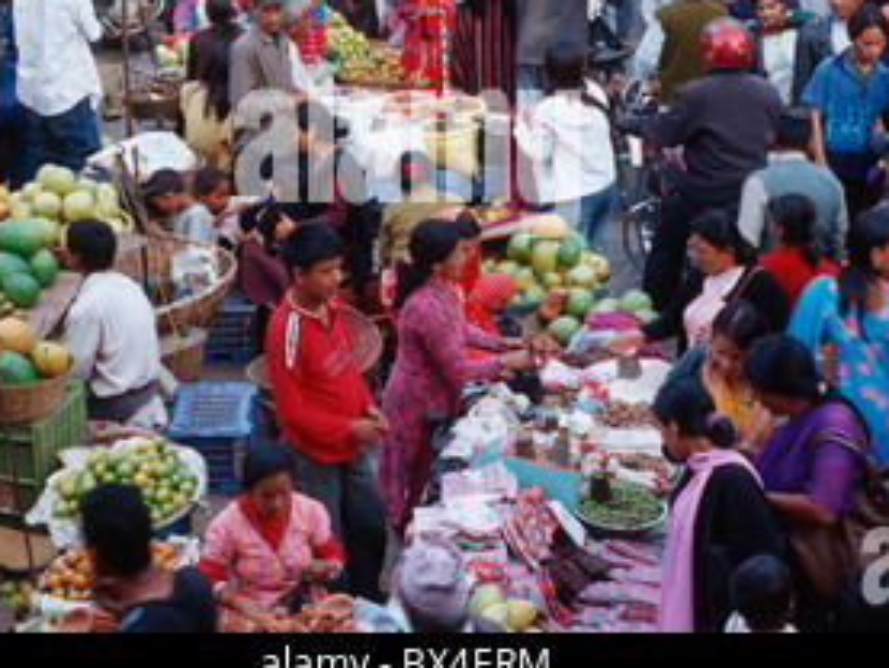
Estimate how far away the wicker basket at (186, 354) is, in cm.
743.4
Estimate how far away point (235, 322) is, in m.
8.055
